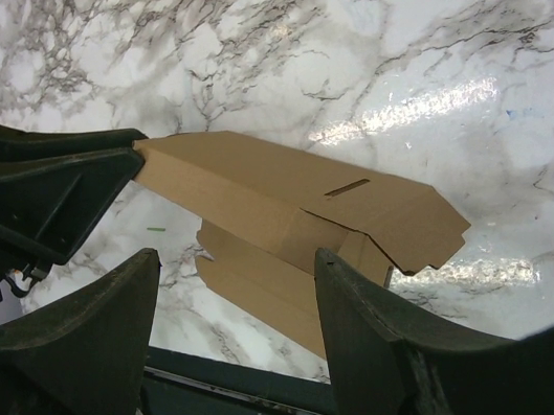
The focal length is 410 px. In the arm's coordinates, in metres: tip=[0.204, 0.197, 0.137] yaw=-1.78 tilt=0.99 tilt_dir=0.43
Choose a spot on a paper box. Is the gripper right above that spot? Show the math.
Paper box: pixel (291, 198)
Where the gripper would land: (291, 243)
Offset right in the image ≈ -0.008 m
Offset up in the image ≈ 0.018 m
Image right, in the arm's axes = (cos(yaw), sin(yaw)) = (cos(-1.78), sin(-1.78)) = (-0.208, -0.978)
Image up, in the arm's axes = (-sin(yaw), cos(yaw)) = (0.978, -0.208)
Move = offset right × image right + offset up × image up = -0.008 × (-0.208, -0.978) + 0.018 × (0.978, -0.208) = (0.019, 0.004) m
New position = tip + move = (0.204, 0.197) + (0.019, 0.004) = (0.223, 0.201) m
Length of the move = √(0.019² + 0.004²) = 0.019 m
Lined up (within 0.02 m)? 0.019 < 0.02, so yes
